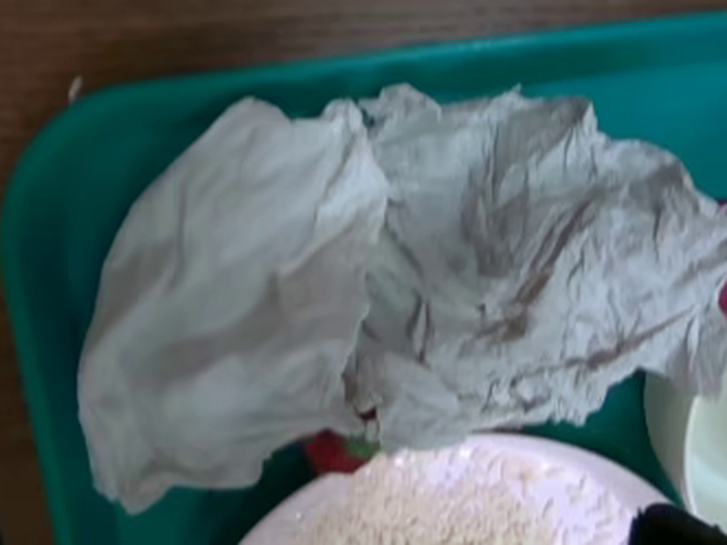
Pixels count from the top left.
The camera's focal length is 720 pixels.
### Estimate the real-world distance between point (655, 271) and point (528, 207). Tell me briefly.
About 35 mm apart.

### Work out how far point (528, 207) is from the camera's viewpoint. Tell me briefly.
Roughly 190 mm.

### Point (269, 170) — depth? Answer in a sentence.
The camera is 193 mm from point (269, 170).

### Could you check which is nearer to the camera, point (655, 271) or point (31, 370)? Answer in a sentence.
Point (655, 271) is nearer the lens.

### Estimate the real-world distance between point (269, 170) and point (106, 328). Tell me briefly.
~65 mm

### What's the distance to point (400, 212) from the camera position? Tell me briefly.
200 mm from the camera.

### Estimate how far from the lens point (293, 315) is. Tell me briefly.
Estimated at 191 mm.

